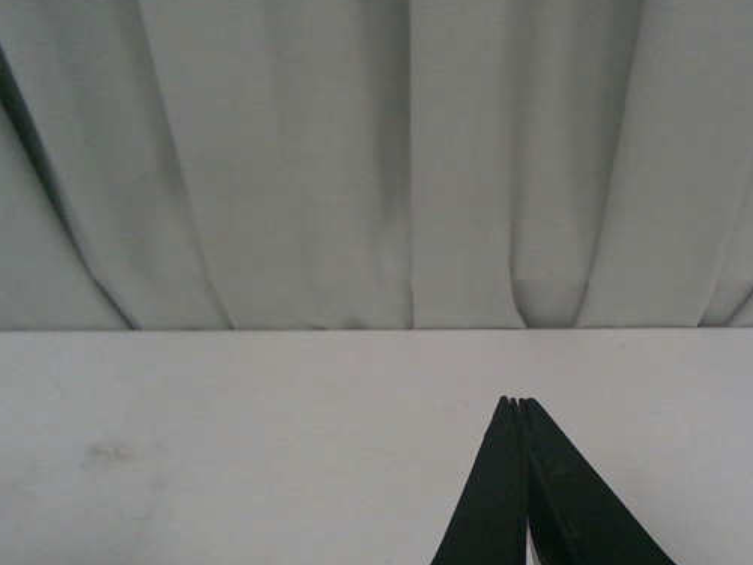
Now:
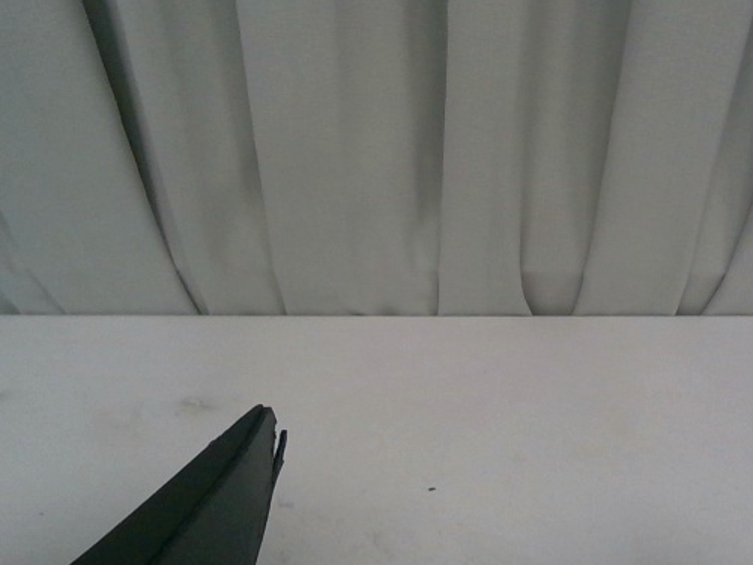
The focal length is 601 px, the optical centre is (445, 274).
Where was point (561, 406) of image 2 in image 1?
hidden
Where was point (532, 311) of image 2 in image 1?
[526, 323]
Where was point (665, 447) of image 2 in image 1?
[692, 509]
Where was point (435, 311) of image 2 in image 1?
[410, 324]
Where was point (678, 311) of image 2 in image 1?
[701, 322]
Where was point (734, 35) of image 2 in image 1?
out of view
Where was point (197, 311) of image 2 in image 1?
[127, 326]
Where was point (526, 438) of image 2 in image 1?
hidden
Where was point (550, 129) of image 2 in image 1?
[547, 105]
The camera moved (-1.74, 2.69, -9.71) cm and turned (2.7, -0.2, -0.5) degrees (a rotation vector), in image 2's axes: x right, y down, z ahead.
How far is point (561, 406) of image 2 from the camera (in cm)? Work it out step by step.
Match in image 1: hidden, so can't triangulate
Depth by eye ≈ 46.7 cm
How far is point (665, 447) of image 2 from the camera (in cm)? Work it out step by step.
Match in image 1: (692, 509)
Lens distortion: small
With the camera's turn undone = (692, 509) rotated by (-2.7, 0.2, 0.5) degrees = (697, 545)
Parallax in y = 545 - 447 = 98 px
Pixels from centre = 545 - 274 = 271 px
Depth = (focal length × move down - pixels from centre × move ahead) / parallax = (601 × 2.69 - 271 × (-9.71)) / 98 = (1616.69 - (-2631.41)) / 98 = 4248.1 / 98 = 43.3 cm
